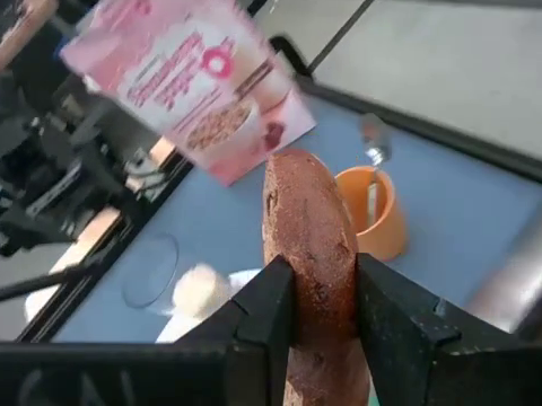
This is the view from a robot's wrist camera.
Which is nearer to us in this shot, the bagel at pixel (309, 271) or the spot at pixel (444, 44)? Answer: the bagel at pixel (309, 271)
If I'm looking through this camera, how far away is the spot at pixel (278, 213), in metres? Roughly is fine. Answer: roughly 0.11 metres
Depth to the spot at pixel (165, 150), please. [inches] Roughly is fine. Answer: roughly 31 inches
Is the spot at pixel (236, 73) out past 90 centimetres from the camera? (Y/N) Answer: N
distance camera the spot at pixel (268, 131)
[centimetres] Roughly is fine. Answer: roughly 57 centimetres
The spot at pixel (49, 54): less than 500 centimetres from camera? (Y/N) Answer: Y
